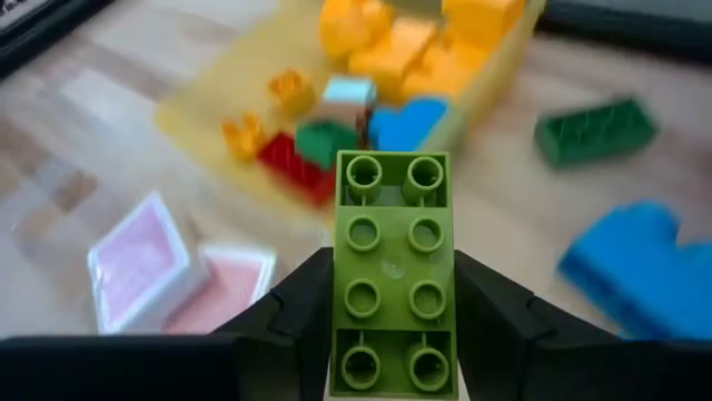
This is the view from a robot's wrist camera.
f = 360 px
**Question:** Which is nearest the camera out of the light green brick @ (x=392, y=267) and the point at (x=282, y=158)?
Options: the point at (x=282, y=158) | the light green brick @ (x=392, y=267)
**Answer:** the light green brick @ (x=392, y=267)

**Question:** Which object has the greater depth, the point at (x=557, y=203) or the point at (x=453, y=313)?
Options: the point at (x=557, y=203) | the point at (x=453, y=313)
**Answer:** the point at (x=557, y=203)

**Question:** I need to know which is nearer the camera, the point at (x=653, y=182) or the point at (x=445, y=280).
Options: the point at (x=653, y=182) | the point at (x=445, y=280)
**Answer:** the point at (x=445, y=280)

